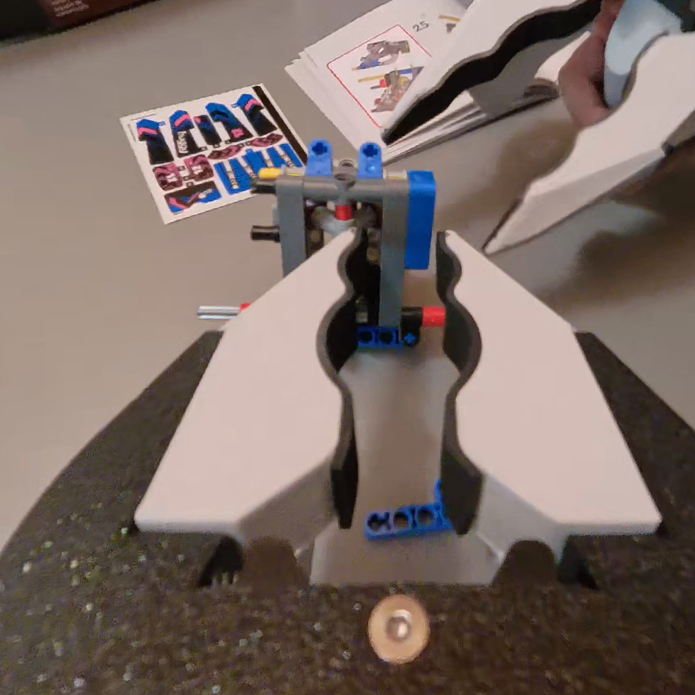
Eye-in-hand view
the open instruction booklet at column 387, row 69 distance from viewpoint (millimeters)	269
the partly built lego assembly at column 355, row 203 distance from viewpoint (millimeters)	151
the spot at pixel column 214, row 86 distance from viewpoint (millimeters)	281
